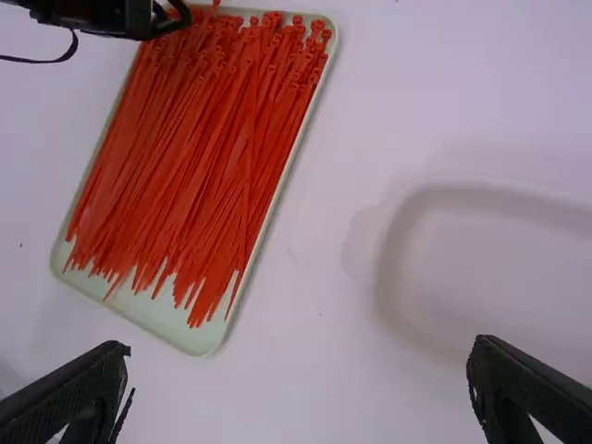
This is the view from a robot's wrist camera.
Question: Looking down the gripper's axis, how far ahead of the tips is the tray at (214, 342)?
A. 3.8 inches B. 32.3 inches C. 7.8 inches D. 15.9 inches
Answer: C. 7.8 inches

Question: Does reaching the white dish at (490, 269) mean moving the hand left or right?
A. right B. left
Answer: A. right

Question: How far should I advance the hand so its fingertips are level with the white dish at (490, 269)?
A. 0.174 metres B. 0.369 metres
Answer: A. 0.174 metres

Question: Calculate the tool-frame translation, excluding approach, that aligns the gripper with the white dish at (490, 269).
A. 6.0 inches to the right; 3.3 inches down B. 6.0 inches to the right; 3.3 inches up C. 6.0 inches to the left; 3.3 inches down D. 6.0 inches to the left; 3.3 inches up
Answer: A. 6.0 inches to the right; 3.3 inches down

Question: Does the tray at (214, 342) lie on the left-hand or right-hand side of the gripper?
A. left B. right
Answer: A. left

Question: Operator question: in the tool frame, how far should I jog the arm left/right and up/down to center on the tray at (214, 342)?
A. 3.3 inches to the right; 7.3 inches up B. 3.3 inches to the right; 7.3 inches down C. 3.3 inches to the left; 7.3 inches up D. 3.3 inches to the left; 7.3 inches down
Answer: D. 3.3 inches to the left; 7.3 inches down

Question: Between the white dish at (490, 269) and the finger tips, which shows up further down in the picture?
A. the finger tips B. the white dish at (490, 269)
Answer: A. the finger tips

